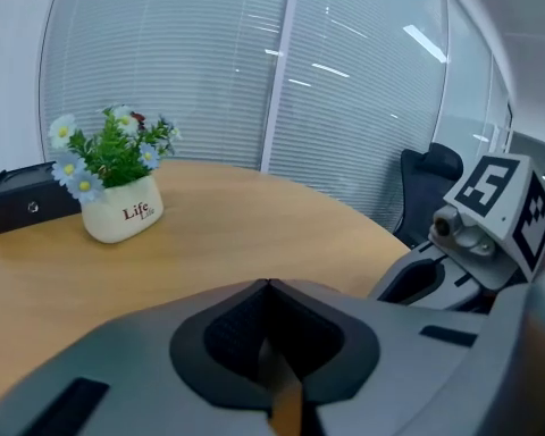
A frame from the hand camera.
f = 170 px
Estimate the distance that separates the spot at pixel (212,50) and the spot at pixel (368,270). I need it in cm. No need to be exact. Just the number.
81

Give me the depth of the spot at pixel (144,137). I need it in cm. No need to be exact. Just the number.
18

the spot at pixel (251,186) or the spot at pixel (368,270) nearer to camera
spot at pixel (368,270)

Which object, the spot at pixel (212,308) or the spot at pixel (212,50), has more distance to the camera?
spot at pixel (212,50)

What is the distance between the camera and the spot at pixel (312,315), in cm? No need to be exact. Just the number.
7

